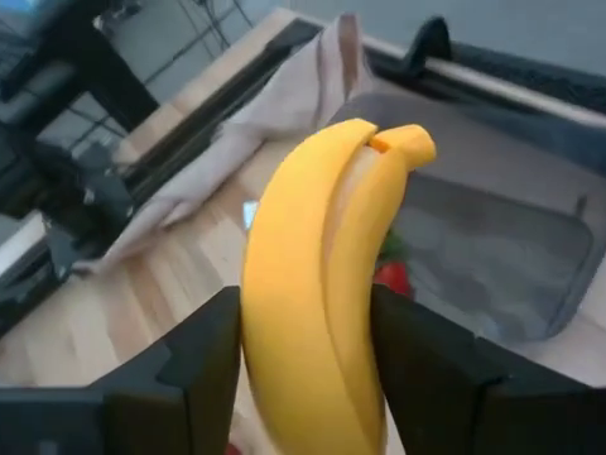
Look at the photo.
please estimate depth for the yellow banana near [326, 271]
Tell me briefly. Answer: I'd say 9.4 cm.
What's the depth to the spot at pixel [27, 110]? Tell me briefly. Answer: 70.3 cm or so.
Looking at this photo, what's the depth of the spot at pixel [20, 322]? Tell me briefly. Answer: Around 47.2 cm.
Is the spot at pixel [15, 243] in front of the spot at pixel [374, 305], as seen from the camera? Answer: no
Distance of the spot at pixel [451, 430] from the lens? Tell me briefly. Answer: 6.8 cm or so.
